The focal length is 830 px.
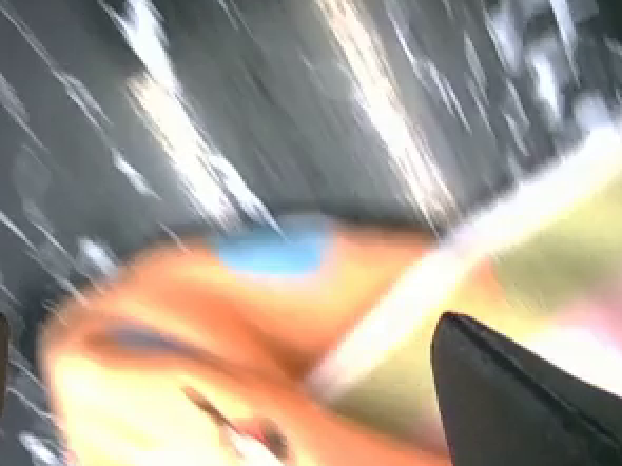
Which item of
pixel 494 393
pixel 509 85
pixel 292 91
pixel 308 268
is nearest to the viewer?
pixel 494 393

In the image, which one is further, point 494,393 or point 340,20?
point 340,20

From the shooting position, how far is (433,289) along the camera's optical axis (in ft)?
0.885

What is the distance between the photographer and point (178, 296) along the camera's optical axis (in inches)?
12.02

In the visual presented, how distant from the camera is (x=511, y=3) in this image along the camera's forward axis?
0.717 ft

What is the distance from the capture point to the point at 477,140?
0.241 meters

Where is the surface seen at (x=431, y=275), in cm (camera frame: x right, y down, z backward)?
(3.8, 1.3, -26.8)

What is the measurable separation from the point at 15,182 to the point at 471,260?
177mm

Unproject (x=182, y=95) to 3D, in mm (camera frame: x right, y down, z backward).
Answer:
(-42, -45, -268)

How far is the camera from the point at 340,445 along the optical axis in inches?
11.22

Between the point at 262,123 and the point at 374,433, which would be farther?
the point at 374,433

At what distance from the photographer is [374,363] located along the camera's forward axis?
29.0cm

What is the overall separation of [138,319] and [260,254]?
62 mm

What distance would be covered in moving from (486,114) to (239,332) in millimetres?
121

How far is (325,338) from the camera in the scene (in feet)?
0.971

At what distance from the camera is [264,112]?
261 millimetres

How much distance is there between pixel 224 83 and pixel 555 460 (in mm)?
187

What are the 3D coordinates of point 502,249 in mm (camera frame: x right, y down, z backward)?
(57, 5, -255)

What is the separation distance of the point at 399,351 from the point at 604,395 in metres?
0.178

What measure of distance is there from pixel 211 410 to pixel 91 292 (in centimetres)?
7.1

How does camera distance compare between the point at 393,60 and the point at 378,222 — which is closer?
the point at 393,60

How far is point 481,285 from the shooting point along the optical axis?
0.263 metres

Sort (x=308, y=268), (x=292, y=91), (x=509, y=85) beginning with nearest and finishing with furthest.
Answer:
(x=509, y=85)
(x=292, y=91)
(x=308, y=268)
